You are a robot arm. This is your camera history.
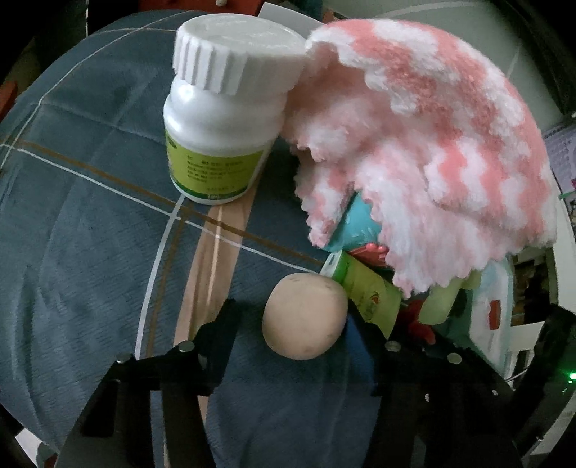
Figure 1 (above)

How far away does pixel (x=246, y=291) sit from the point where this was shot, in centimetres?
About 9.9 cm

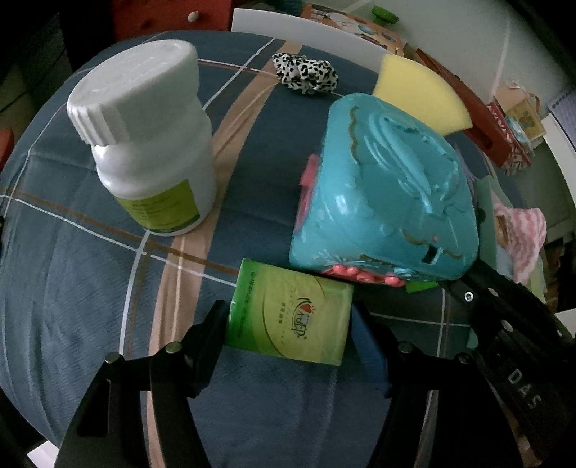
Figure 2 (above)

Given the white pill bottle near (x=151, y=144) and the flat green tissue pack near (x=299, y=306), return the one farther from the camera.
The flat green tissue pack

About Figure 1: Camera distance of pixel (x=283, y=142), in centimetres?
About 12.9 cm

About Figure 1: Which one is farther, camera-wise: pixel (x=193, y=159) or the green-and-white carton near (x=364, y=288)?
The green-and-white carton near (x=364, y=288)

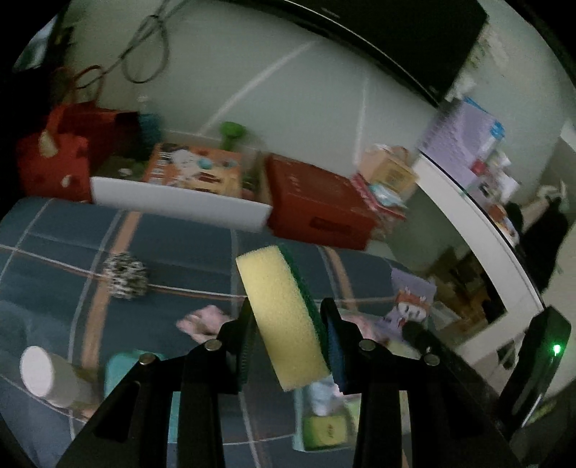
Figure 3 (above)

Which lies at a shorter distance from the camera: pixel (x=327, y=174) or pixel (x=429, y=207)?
Pixel (x=327, y=174)

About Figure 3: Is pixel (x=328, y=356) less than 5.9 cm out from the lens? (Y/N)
N

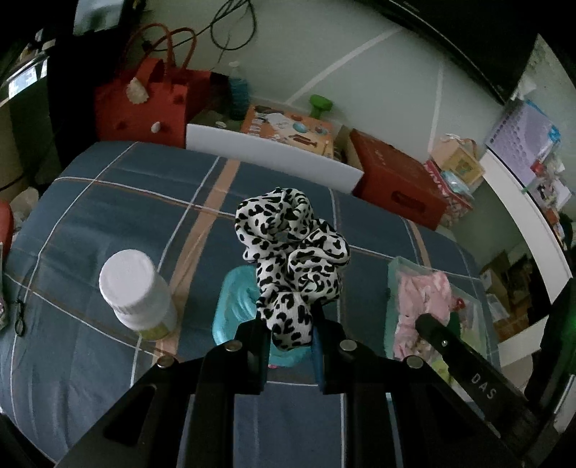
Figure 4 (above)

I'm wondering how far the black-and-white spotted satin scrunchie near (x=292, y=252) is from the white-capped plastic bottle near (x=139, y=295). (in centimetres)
About 11.2 cm

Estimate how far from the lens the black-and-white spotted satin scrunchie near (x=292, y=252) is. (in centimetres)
About 12.1 cm

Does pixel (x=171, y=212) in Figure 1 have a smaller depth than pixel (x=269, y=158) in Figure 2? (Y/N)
Y

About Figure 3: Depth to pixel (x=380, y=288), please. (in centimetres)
About 49.9 cm

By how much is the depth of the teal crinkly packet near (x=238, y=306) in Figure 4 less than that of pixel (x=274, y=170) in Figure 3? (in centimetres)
43.8 cm

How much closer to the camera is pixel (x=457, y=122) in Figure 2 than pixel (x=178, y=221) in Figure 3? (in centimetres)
29.7 cm

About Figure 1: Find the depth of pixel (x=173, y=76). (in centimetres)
About 10.6 cm

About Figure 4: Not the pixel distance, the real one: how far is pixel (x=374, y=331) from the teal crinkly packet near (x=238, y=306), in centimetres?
About 21.1 cm

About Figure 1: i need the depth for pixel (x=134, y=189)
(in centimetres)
About 8.7 cm

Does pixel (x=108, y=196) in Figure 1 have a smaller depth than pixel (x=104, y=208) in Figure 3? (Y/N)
Y

